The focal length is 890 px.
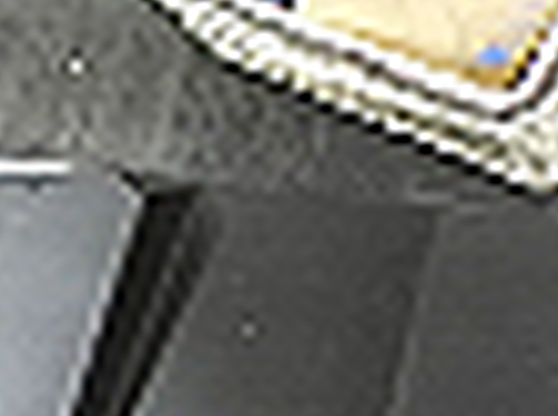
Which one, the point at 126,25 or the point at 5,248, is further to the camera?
the point at 126,25

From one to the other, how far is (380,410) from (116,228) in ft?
0.650

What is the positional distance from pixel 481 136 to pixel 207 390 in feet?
0.896

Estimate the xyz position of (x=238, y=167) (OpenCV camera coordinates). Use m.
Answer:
(-0.039, -0.039, 0.848)

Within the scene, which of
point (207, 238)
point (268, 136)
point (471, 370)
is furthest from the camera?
point (268, 136)

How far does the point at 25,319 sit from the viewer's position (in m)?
0.561

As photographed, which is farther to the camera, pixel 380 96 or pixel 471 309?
pixel 380 96

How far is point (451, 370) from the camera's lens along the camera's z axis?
17.72 inches

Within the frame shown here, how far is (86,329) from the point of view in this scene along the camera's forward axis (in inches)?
21.27

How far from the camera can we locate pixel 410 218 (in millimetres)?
536

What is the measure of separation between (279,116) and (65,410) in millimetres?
399

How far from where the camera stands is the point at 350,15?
0.648m

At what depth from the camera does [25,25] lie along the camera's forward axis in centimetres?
100.6

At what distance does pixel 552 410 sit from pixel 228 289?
21.4 centimetres

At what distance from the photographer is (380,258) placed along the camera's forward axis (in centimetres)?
53.0

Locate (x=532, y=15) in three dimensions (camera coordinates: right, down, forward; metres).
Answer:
(0.173, -0.132, 0.599)

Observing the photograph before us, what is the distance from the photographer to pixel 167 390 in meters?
0.541
